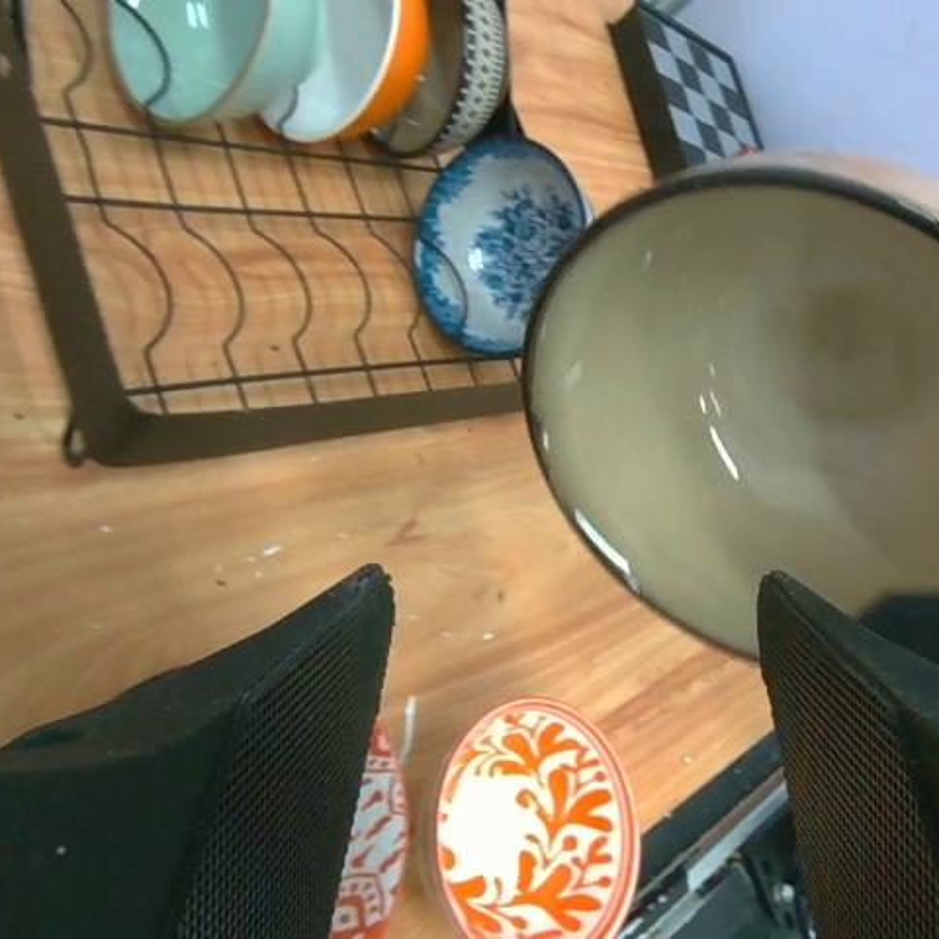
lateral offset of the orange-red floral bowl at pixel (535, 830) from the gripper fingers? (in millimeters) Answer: Left by 20 millimeters.
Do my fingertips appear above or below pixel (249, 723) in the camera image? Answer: Above.
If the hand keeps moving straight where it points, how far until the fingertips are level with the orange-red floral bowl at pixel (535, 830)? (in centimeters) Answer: Around 5 centimeters.
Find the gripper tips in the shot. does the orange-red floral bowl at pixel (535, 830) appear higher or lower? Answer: Lower.
